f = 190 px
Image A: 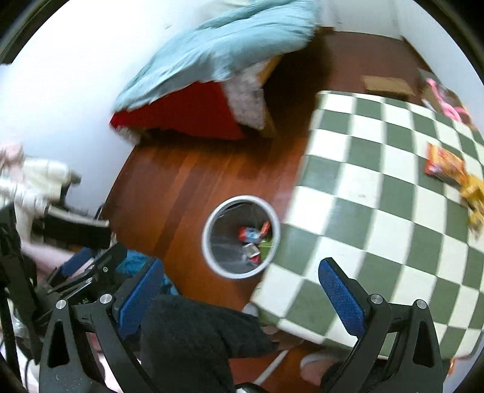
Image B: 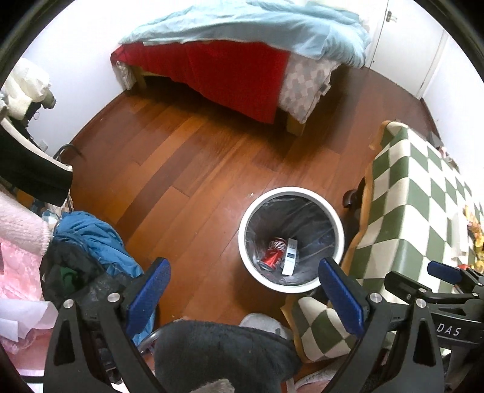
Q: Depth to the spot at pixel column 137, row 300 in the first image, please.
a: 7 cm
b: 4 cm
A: a
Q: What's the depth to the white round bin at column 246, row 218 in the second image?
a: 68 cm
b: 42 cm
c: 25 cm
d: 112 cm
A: b
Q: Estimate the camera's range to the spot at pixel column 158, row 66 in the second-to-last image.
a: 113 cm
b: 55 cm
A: a
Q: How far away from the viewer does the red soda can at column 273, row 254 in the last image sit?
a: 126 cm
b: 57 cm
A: b
